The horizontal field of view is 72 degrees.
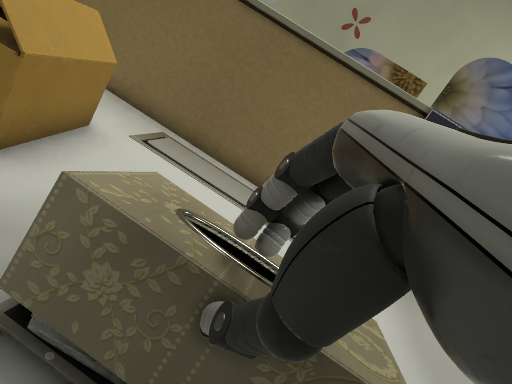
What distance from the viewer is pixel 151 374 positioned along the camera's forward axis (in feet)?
0.556

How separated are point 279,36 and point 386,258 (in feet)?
2.054

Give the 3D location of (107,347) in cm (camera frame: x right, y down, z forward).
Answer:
(-7.2, 7.6, 17.2)

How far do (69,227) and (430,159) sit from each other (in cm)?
16.1

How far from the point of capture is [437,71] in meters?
2.313

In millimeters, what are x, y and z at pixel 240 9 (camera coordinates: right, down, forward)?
(-28, -328, 635)

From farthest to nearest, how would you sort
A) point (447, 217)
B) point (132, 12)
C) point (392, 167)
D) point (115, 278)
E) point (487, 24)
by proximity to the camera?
point (487, 24) > point (132, 12) > point (115, 278) > point (392, 167) > point (447, 217)

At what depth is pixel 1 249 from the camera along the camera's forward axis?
0.226 meters

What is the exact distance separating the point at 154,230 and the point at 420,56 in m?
2.583

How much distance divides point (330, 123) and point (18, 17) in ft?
1.613

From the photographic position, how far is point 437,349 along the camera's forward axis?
18.75 inches

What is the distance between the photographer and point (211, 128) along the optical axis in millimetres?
689

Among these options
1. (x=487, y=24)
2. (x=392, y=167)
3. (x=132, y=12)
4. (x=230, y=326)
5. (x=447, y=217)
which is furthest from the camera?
(x=487, y=24)

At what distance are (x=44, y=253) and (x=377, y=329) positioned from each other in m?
0.210

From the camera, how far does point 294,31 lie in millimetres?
625

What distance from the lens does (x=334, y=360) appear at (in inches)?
6.20

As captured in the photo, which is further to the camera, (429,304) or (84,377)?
(84,377)

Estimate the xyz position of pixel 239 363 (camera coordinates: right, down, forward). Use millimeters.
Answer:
(-8, 79, 163)

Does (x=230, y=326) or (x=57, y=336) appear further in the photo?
(x=57, y=336)

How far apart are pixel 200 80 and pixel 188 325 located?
58.2 centimetres

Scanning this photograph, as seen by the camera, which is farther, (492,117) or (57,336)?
(492,117)

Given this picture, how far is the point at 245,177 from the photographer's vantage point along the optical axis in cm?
69.8

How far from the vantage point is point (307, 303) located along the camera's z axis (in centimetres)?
9.1
